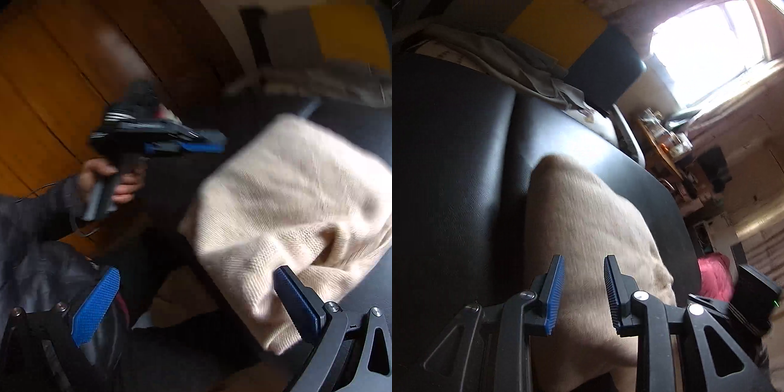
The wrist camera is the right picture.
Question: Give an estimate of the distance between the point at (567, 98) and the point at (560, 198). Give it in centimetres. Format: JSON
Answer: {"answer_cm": 63.3}

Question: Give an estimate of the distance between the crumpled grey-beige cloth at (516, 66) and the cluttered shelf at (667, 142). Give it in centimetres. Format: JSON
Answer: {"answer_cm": 124.8}

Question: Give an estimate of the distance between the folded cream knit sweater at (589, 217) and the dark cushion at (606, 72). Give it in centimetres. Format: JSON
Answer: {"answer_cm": 94.4}

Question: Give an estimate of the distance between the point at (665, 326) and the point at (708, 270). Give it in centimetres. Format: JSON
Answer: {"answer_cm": 125.7}

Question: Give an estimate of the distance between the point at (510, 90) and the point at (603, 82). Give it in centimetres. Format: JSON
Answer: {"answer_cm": 69.8}

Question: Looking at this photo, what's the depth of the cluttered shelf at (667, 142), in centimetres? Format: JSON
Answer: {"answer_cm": 138.6}

